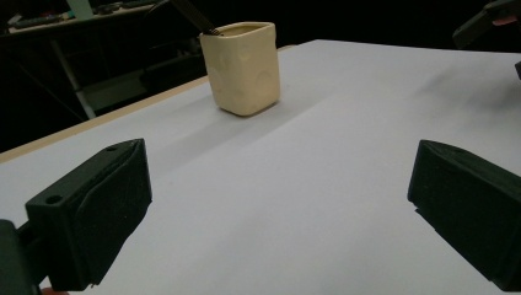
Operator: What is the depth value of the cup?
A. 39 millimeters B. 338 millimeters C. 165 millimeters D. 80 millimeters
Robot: B. 338 millimeters
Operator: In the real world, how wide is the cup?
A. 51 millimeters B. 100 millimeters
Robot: B. 100 millimeters
